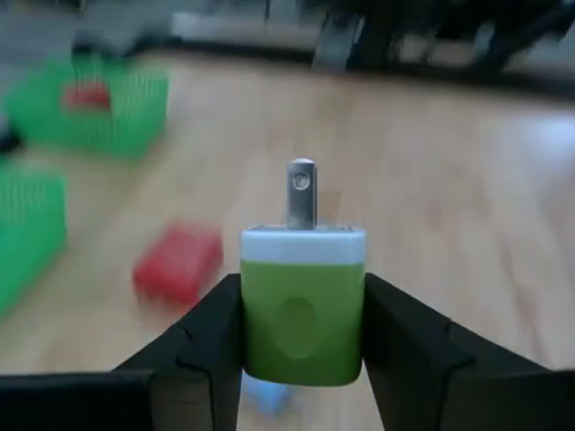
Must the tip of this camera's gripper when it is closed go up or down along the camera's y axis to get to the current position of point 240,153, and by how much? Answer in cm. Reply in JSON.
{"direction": "up", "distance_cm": 8.6}

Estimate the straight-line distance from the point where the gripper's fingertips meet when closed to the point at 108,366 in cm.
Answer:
18.4

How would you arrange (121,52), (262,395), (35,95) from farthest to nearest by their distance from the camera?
1. (121,52)
2. (35,95)
3. (262,395)

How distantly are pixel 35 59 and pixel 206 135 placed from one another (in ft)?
9.660

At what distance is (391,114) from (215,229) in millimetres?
294

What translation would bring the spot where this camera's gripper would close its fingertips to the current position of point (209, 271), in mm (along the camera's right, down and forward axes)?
(-59, 20, 165)

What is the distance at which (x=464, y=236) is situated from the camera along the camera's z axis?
341mm

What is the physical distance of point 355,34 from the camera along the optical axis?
580mm

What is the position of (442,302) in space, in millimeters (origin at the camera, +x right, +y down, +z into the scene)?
(112, 63, 288)

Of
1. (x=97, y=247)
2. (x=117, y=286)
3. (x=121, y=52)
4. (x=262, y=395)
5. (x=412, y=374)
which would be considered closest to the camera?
(x=412, y=374)

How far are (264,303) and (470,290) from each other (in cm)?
26.3

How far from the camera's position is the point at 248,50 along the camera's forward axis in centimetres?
60.4

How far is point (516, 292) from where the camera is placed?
0.299 m

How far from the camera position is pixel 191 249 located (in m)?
0.268

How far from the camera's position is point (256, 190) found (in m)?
0.372

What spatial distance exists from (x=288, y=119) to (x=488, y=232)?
0.835 ft

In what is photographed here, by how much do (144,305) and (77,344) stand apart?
48mm

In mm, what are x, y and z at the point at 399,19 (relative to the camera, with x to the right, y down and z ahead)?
(156, -275, 556)

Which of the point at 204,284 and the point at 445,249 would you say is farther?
the point at 445,249

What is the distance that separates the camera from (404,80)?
57.9 centimetres

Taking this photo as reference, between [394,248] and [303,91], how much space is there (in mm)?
297

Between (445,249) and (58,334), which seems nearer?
(58,334)

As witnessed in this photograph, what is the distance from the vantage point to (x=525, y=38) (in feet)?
1.708

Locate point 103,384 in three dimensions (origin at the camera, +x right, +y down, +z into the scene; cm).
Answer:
(-1.7, 1.5, 3.4)

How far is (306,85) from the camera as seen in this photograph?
1.819 feet

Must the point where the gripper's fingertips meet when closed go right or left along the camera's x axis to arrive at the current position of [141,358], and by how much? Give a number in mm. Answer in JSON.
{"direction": "left", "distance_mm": 26}

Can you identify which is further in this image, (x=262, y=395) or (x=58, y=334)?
(x=58, y=334)
